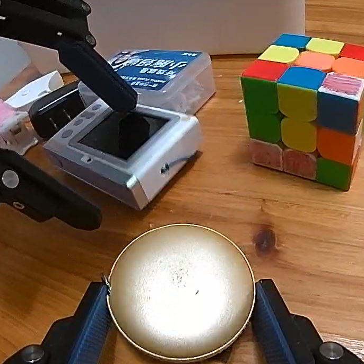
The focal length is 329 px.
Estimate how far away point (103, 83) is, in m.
0.150
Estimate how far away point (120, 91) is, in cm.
15.6
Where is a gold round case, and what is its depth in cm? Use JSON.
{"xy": [182, 298], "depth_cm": 10.1}
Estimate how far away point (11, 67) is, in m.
1.904
